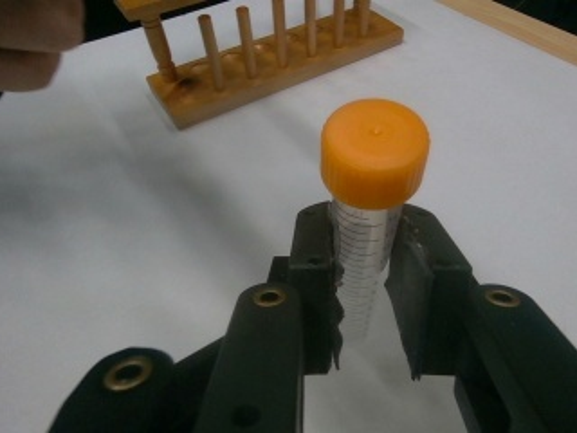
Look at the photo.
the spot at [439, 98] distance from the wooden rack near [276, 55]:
14.5 centimeters
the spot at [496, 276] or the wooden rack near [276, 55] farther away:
the wooden rack near [276, 55]
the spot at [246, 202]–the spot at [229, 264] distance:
4.9 centimeters
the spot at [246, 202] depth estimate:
27.0 centimeters
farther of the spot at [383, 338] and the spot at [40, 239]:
the spot at [40, 239]
